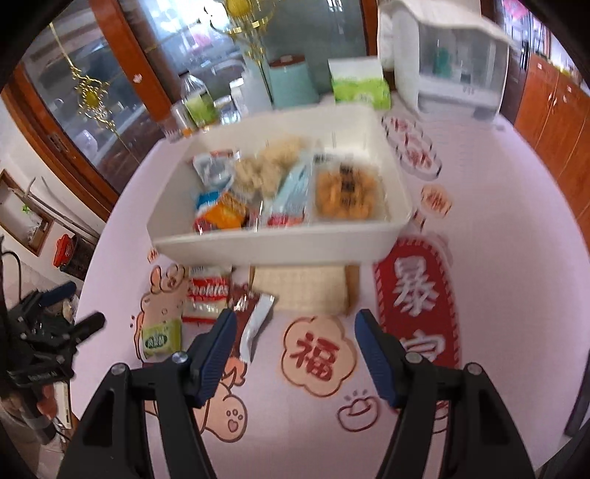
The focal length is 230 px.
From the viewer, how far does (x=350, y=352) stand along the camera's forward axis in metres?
0.215

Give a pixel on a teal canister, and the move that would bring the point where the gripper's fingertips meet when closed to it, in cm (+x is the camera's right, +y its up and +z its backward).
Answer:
(293, 83), offset (-0.6, 42.2, -27.6)

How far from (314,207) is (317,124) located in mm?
190

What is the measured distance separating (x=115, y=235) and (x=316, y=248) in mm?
492

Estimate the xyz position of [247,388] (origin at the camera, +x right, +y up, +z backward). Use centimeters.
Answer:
(-5.3, -15.1, -21.6)

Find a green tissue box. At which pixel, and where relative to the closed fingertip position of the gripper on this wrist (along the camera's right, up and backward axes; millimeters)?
(360,87), offset (141, 403, -254)

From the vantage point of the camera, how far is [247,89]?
42.7 cm

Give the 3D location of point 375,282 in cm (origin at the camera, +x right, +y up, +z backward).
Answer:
(9.1, -3.3, -24.4)

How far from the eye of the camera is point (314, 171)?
0.252m

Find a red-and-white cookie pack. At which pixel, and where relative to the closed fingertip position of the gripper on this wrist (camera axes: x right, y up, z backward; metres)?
(207, 297), offset (-0.111, -0.018, -0.134)

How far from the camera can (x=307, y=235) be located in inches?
7.93

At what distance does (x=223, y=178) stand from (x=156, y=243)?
15.2cm

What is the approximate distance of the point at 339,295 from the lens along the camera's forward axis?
0.234m

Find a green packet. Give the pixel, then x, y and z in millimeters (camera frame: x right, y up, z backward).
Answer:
[161, 338], at (-178, -113, -246)

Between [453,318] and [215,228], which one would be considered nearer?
[453,318]

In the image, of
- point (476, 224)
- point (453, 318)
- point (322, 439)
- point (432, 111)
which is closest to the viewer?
point (322, 439)

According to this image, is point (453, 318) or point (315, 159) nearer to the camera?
point (453, 318)

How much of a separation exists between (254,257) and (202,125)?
489 mm

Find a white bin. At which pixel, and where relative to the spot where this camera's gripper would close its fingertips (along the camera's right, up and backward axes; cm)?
(280, 249), offset (-1.6, 4.1, -10.1)

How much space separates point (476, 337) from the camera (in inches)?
7.21

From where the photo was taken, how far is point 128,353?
10.35 inches

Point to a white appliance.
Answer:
[446,55]

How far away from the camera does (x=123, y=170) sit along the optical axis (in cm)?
104.9
